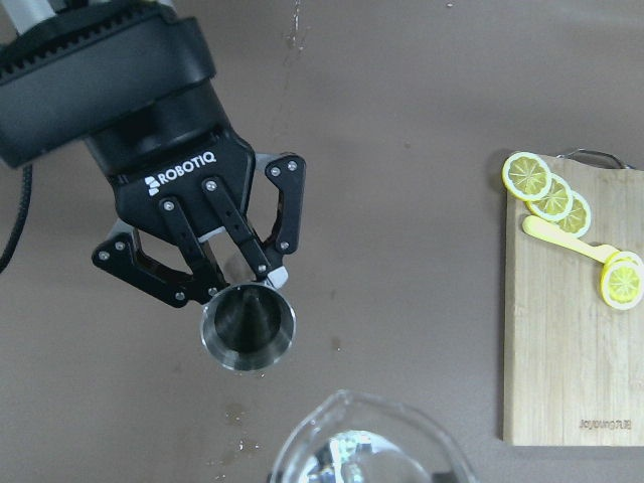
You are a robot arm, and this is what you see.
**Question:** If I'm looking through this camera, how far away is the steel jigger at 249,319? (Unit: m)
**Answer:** Roughly 0.26 m.

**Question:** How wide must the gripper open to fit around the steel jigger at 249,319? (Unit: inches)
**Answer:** Roughly 2 in.

